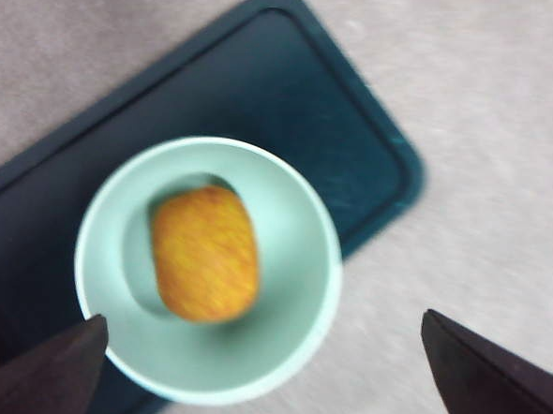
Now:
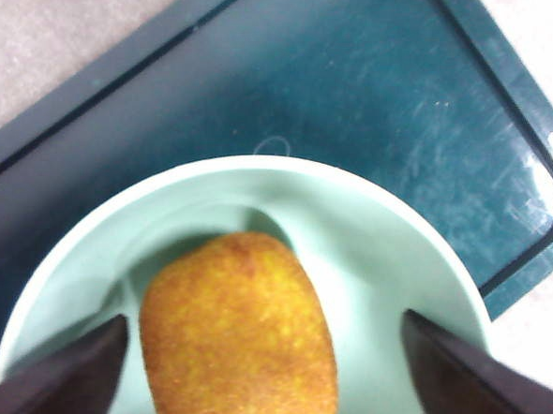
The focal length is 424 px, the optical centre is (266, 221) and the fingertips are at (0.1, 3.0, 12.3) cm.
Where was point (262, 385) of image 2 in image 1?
[215, 259]
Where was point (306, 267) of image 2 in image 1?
[246, 206]
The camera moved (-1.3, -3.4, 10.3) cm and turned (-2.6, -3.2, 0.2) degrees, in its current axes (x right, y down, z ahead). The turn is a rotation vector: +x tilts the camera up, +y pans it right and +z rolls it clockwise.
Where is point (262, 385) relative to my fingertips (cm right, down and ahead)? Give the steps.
In image 1: (215, 259)
Lens distortion: small
With the camera's turn undone = (215, 259) rotated by (2.6, 3.2, -0.2) degrees = (239, 240)
Shift in y = 240 − 385 = -145 px
Pixels from centre = 240 − 221 = 19 px
Depth = (focal length × move down − pixels from centre × move ahead) ÷ shift = (424 × (-3.4) − 19 × 10.3) ÷ (-145) = (-1441.6 − 195.7) ÷ (-145) = -1637.3 ÷ (-145) = 11.3 cm
Right of the camera = (x − centre x) × depth ÷ focal length = (262 − 266) × 11.3 ÷ 424 = -0.1 cm
Down from the camera = (y − centre y) × depth ÷ focal length = (385 − 221) × 11.3 ÷ 424 = 4.4 cm
From the fingertips = (right, down, depth) − fingertips = (-0.1, 4.4, 11.3) − (0.1, 3.0, 12.3) = (-0.2, 1.4, -1.0) cm
Is that point where the fingertips would close? yes
